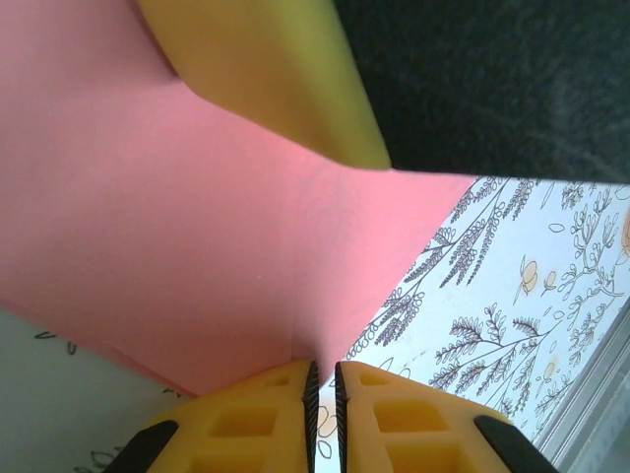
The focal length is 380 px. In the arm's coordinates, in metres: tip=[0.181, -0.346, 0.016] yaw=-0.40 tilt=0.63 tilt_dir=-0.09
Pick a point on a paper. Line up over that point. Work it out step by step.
Paper: pixel (175, 238)
Going straight down, the gripper lands at: (319, 372)
Offset right in the image ≈ -0.031 m
Offset up in the image ≈ 0.040 m
Image right, in the arm's axes = (cos(yaw), sin(yaw)) = (cos(-0.40), sin(-0.40)) = (0.921, -0.389)
Image up, in the arm's axes = (-sin(yaw), cos(yaw)) = (0.389, 0.921)
Move = offset right × image right + offset up × image up = -0.031 × (0.921, -0.389) + 0.040 × (0.389, 0.921) = (-0.013, 0.049) m
New position = tip + move = (0.181, -0.346) + (-0.013, 0.049) = (0.168, -0.297) m
Length of the move = √((-0.013)² + 0.049²) = 0.051 m
Lined up before the move (within 0.02 m)? 0.051 ≥ 0.02, so no
